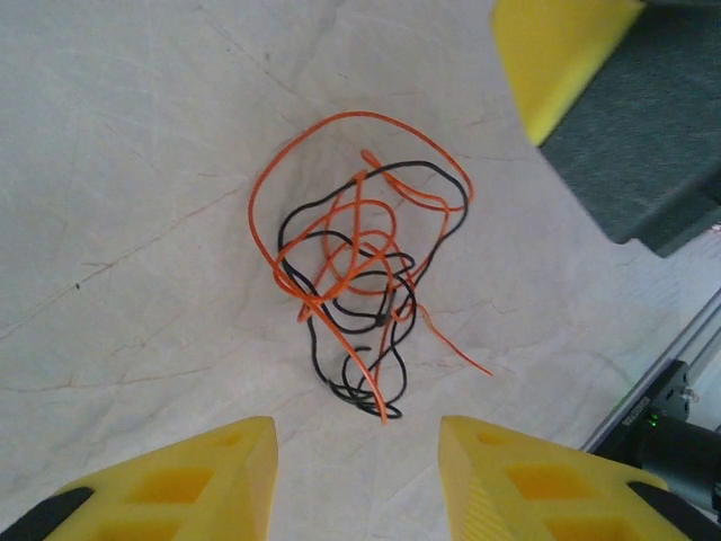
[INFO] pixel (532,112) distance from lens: 10.5 centimetres.
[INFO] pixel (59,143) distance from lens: 13.0 centimetres.
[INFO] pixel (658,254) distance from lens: 11.6 centimetres.
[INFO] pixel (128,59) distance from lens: 13.9 centimetres.
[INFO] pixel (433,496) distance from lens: 24.5 centimetres.
